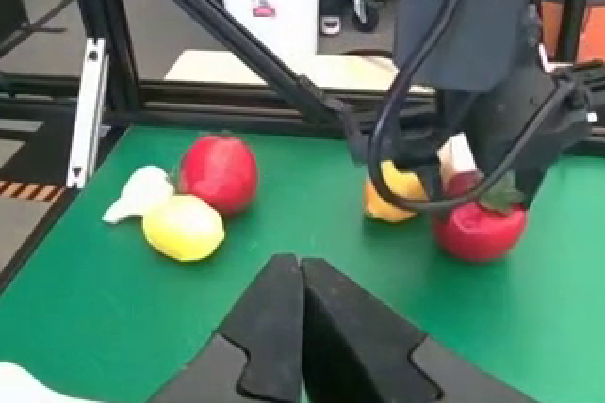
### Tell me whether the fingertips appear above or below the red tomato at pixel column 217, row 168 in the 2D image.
Below

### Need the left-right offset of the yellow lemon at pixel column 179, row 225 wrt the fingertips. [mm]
Left 62 mm

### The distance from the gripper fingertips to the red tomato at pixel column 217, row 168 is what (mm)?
398 mm

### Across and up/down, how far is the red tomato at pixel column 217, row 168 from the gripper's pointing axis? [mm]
Left 34 mm / down 115 mm

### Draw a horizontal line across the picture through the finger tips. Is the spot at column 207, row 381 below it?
Yes

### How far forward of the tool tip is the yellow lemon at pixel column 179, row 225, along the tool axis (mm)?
341 mm

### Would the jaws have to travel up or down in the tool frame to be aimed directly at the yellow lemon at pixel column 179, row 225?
Down

